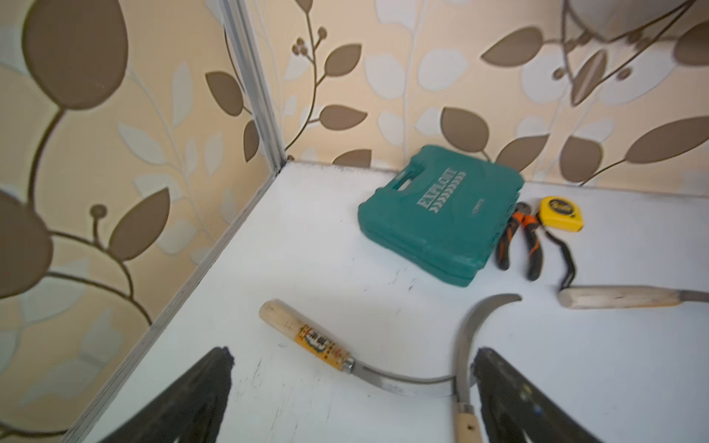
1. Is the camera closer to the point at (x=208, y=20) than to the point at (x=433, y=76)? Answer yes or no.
Yes.
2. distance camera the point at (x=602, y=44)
36.7 cm.
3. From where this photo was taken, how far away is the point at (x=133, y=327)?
34.4 cm.
